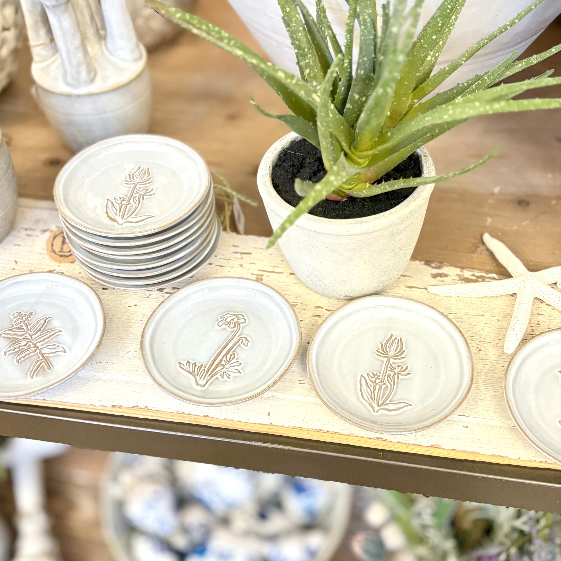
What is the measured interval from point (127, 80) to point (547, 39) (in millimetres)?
454

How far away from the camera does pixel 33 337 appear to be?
566 mm

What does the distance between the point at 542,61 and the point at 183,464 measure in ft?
2.37

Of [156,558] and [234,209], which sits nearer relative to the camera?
[234,209]

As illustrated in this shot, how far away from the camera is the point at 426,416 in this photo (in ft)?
1.61

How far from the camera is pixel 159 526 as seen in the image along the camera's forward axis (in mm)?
926

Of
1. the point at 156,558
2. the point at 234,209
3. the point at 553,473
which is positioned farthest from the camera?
the point at 156,558

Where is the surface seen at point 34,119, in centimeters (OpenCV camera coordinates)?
(-29, -19, 81)

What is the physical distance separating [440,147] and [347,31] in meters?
0.30

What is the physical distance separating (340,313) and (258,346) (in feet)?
0.24

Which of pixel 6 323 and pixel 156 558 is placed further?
pixel 156 558

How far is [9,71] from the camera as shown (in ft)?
2.59

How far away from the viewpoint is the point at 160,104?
2.66 feet

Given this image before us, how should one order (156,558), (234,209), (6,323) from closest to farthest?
(6,323) < (234,209) < (156,558)

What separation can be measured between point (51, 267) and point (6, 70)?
0.94 ft

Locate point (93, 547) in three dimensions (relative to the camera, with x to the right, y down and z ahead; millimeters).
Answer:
(-276, 394, 983)

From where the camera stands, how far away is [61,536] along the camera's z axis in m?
1.00

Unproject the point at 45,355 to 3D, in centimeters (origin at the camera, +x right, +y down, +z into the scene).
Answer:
(-19, 6, 56)

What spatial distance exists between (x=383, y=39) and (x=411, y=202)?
0.41ft

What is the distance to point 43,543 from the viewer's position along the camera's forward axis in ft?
3.13

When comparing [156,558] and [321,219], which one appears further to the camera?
[156,558]

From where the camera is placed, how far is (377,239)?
508mm

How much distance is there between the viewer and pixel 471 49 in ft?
1.59
